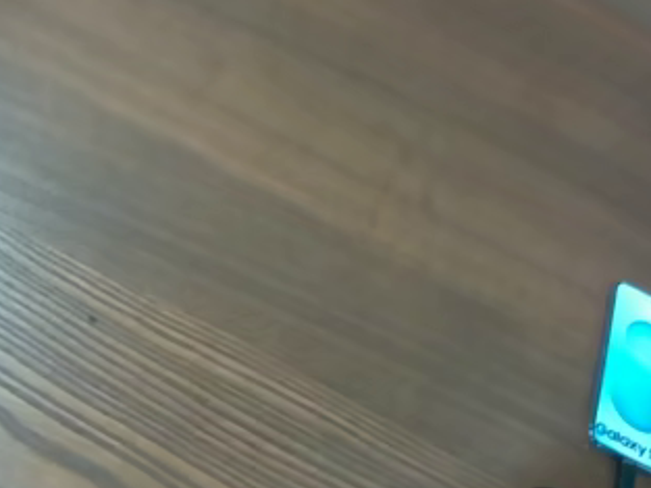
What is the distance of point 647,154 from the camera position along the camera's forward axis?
2.262 ft

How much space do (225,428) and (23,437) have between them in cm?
12.7

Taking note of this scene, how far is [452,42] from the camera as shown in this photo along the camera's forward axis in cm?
65.9

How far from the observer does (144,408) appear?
0.41 m

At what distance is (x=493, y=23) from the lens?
0.69 metres

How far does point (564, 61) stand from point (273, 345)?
1.399 feet

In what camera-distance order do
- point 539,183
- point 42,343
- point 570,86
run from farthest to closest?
1. point 570,86
2. point 539,183
3. point 42,343

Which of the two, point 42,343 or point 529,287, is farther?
point 529,287

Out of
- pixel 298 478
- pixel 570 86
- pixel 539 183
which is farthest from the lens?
pixel 570 86

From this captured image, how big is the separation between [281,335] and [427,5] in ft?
1.21

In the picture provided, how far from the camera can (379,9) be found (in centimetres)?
64.3

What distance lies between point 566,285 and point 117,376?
0.37m

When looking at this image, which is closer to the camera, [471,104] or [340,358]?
[340,358]

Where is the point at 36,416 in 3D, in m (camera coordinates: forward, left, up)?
(0.382, 0.175, -0.105)

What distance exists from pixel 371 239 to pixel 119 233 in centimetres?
19.2

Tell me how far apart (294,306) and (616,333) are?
26.7cm

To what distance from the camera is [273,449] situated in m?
0.43

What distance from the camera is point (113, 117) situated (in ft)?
1.61

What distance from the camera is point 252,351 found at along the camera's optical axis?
45.6 cm

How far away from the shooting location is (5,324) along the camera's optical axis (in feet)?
1.30

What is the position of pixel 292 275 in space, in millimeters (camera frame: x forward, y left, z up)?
(493, 26, -23)

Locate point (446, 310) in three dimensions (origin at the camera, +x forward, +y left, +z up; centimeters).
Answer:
(53.0, -8.7, -5.1)
